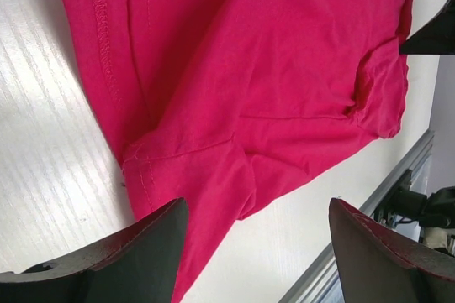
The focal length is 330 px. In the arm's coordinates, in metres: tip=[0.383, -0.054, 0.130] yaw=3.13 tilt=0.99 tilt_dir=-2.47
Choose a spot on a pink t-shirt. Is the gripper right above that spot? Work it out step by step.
Pink t-shirt: pixel (242, 71)
Going straight down, the gripper lands at: (140, 163)
Gap right in the picture ≈ 0.088 m
Gap up in the picture ≈ 0.053 m
Picture right, in the arm's axes = (cos(yaw), sin(yaw)) = (cos(3.13), sin(3.13)) = (-1.000, 0.012)
Picture up, in the arm's axes = (-sin(yaw), cos(yaw)) = (-0.012, -1.000)
Move = gap right × picture right + gap up × picture up = 0.088 × (-1.000, 0.012) + 0.053 × (-0.012, -1.000) = (-0.089, -0.052) m
New position = tip + move = (0.383, -0.054) + (-0.089, -0.052) = (0.294, -0.106) m
Distance to move = √((-0.089)² + (-0.052)²) = 0.103 m
Lined up (within 0.02 m)? 0.103 ≥ 0.02, so no
